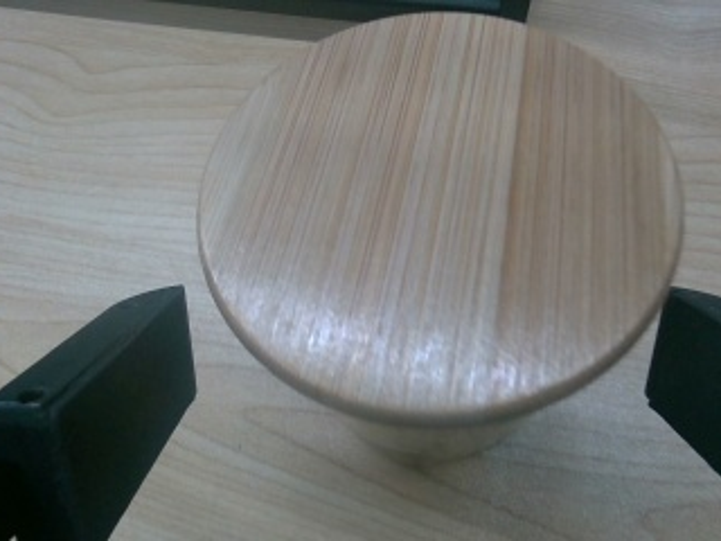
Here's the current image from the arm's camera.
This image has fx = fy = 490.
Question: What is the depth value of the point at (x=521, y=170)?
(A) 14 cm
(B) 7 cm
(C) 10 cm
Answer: (B) 7 cm

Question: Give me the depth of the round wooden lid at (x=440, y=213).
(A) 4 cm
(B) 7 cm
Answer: (B) 7 cm

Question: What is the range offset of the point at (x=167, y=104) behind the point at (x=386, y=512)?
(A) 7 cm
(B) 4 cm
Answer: (A) 7 cm

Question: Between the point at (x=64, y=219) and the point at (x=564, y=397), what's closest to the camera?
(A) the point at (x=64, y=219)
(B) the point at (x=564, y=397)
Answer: (B) the point at (x=564, y=397)

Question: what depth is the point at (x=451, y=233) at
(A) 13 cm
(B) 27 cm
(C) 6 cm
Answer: (C) 6 cm

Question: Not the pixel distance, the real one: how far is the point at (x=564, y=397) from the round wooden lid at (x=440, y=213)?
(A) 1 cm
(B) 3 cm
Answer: (B) 3 cm

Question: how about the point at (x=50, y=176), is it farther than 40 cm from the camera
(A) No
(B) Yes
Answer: (A) No

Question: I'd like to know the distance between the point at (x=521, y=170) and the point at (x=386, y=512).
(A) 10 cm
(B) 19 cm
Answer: (A) 10 cm

